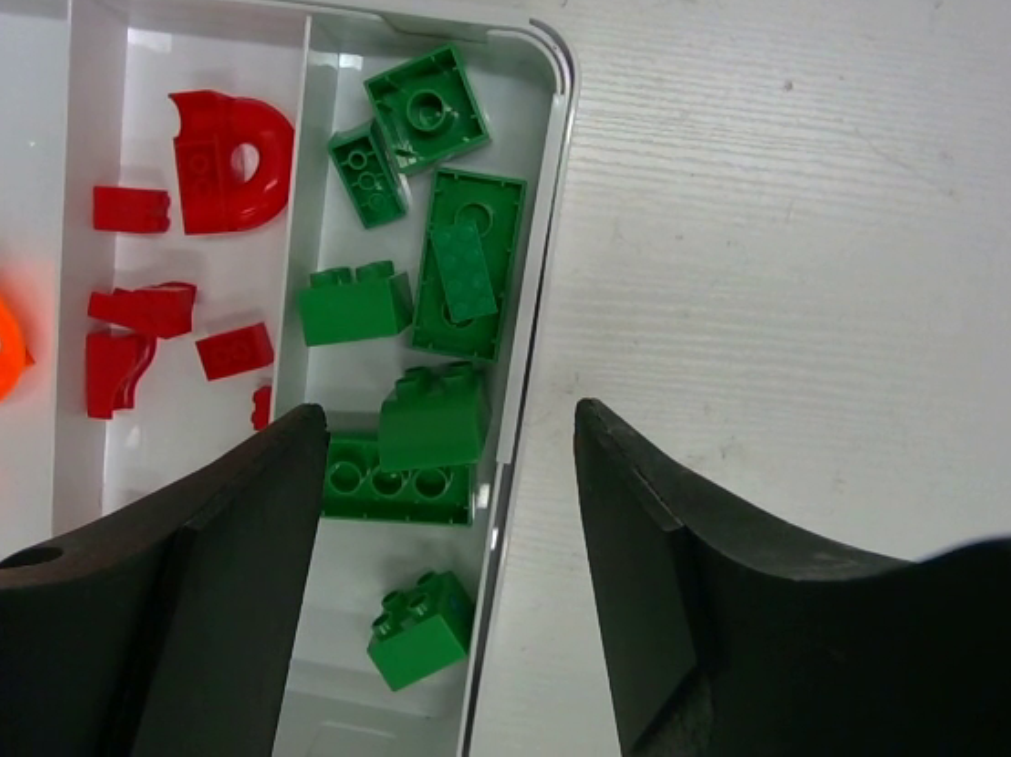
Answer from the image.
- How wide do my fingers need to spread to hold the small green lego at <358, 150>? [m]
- 0.016 metres
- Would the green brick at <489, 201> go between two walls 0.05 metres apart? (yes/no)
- yes
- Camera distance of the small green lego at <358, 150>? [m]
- 0.244 metres
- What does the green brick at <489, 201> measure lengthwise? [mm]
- 63 millimetres
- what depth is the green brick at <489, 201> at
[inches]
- 9.7 inches
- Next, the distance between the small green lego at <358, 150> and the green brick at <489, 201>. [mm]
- 48 millimetres
